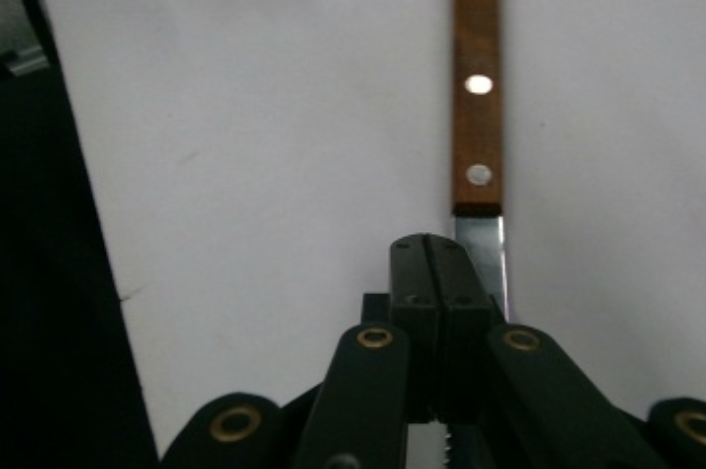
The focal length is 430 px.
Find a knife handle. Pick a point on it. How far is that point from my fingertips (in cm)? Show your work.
Where the fingertips would meet: at (414, 261), depth ~ 11.2 cm
Knife handle: at (478, 85), depth ~ 12.0 cm
Ahead = object depth - fingertip depth = 12.0 - 11.2 = 0.8 cm
Right of the fingertips ~ 1.9 cm
Down from the fingertips ~ -4.9 cm
Total distance = sqrt(ahead**2 + right**2 + down**2) = sqrt(0.8**2 + 1.9**2 + (-4.9)**2) = 5.3 cm
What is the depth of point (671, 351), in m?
0.101
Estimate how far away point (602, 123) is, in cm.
12.3
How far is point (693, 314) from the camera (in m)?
0.103
